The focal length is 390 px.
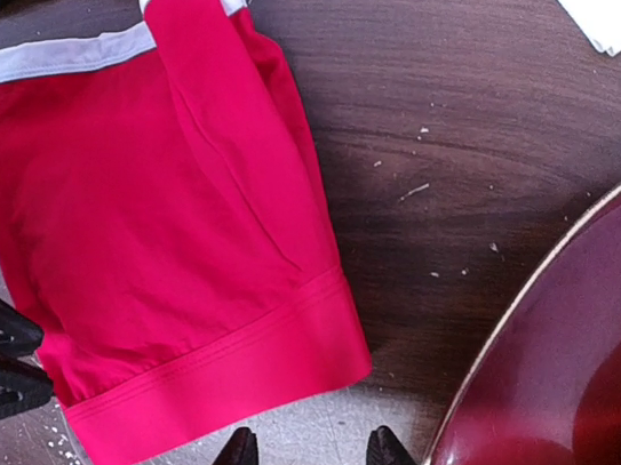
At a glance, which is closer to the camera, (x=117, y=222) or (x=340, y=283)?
(x=340, y=283)

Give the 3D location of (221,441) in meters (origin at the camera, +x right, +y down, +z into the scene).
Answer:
(-0.041, 0.096, 0.158)

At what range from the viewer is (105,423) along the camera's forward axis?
139 mm

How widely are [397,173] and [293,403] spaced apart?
106 millimetres

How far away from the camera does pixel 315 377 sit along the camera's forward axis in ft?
0.456

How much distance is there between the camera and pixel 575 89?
144 mm

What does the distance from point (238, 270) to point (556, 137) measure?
0.485 feet

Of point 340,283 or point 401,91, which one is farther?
point 401,91

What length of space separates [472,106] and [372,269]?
0.083m

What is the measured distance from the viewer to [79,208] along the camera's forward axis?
0.527ft

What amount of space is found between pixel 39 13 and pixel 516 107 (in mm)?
321

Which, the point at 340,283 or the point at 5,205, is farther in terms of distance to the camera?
the point at 5,205

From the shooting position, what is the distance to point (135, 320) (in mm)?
153

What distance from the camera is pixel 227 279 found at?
0.150 m

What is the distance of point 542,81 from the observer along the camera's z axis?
14.7 cm

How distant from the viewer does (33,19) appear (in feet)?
0.694

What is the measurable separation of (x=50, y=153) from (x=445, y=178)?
0.614ft

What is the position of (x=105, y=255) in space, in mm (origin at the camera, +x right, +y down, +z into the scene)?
(-91, 10, 157)

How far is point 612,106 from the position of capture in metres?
0.140

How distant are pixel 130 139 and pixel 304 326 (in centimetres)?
11.6

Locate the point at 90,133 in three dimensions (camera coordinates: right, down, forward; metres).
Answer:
(-0.107, -0.049, 0.166)
